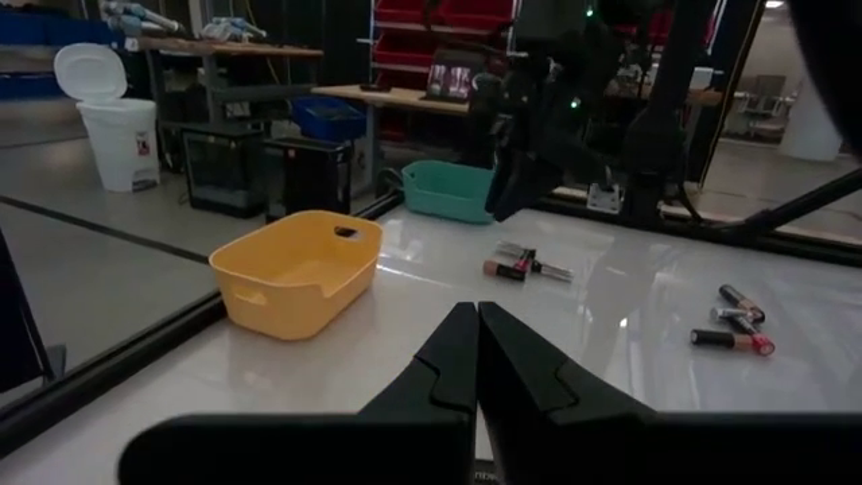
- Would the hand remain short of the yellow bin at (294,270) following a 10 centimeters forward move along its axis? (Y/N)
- Y
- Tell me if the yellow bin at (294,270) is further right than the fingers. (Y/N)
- N
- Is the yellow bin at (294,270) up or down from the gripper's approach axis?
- down
